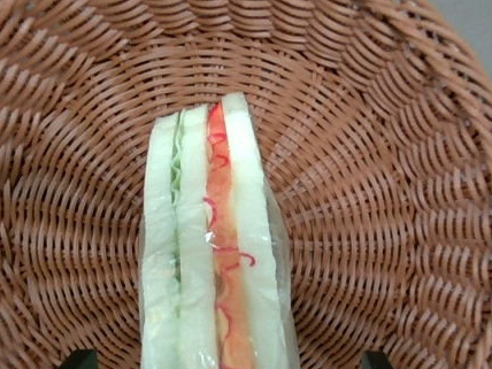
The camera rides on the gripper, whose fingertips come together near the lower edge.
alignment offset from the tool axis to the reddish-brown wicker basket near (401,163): 8.4cm to the right and 6.7cm up
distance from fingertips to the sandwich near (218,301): 3.1cm
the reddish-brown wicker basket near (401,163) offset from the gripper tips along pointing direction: 8.2cm
